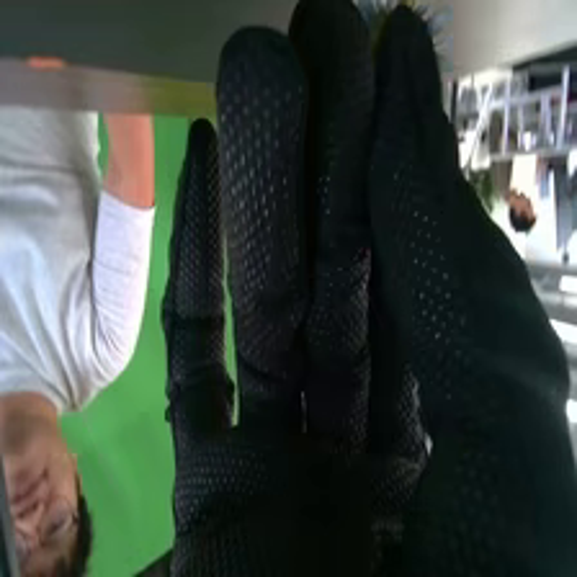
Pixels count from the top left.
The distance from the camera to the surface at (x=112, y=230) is 25.6 inches.
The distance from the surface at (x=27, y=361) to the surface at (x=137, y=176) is 12.4 inches.
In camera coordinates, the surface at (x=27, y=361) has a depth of 23.8 inches.
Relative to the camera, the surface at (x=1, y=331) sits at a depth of 22.6 inches.
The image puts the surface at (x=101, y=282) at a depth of 26.4 inches.
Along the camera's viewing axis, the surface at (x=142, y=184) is 25.5 inches out.
